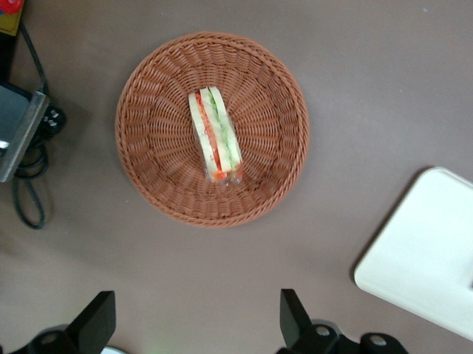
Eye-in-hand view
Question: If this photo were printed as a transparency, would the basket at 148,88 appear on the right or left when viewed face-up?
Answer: left

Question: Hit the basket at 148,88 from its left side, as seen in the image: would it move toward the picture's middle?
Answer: yes

